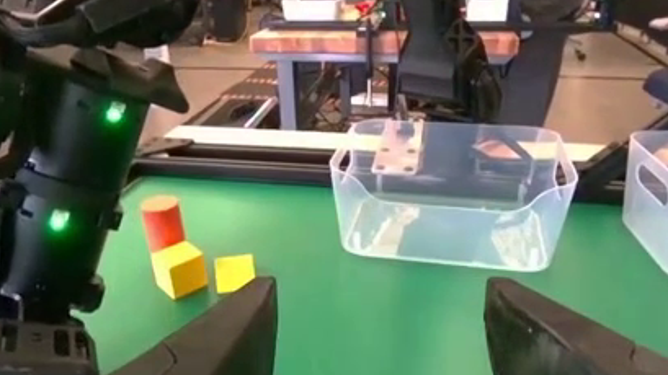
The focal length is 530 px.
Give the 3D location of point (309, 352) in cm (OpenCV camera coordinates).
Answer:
(-1.6, 11.1, 34.9)

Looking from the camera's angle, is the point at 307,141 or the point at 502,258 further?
the point at 307,141

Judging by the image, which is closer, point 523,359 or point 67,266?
point 523,359

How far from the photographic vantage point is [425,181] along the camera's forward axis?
549 millimetres

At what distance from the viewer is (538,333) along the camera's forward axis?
0.270 feet

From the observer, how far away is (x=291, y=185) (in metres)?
0.59

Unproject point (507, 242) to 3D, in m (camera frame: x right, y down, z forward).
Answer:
(0.137, 0.043, 0.415)

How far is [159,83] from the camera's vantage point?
267mm

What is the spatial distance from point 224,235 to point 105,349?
163 millimetres

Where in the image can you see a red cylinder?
(164, 220)

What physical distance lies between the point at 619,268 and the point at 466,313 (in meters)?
0.15

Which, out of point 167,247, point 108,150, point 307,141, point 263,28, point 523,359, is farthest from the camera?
point 263,28

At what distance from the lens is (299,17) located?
1.72m

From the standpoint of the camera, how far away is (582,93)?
11.631 ft

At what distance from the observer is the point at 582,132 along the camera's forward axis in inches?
112.11

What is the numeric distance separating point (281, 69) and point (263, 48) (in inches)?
3.15

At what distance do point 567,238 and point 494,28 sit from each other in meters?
1.17

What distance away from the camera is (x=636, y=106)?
3.25m
